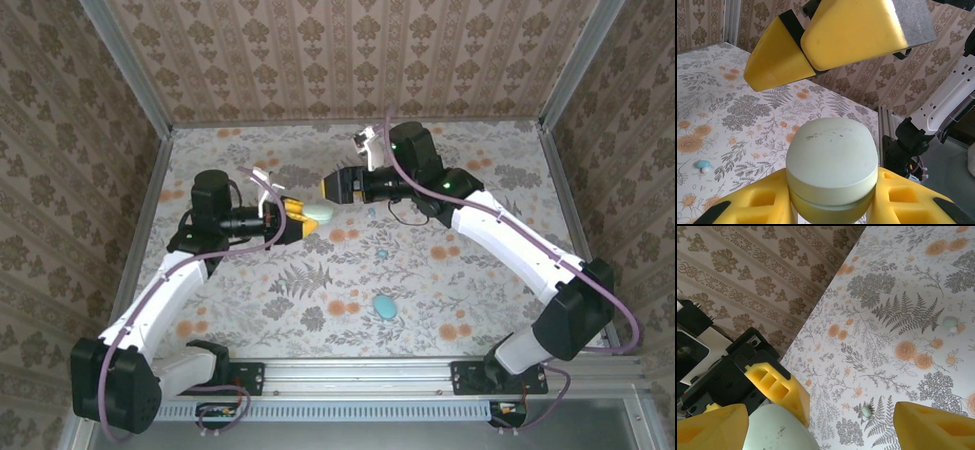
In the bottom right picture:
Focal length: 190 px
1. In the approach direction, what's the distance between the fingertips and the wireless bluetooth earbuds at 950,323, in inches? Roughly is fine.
~10 in
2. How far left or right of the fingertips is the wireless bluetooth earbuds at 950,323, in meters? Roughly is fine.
right by 0.24 m
